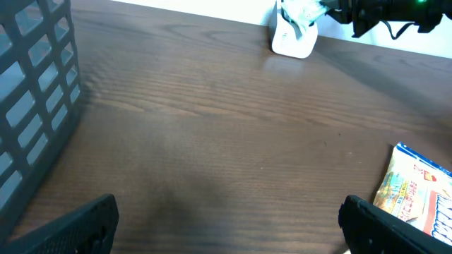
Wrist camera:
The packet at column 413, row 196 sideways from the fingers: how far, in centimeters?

20.9 cm right.

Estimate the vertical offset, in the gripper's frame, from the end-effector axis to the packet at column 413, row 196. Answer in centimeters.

10.9 cm down.

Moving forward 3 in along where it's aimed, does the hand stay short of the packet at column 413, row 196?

Yep.

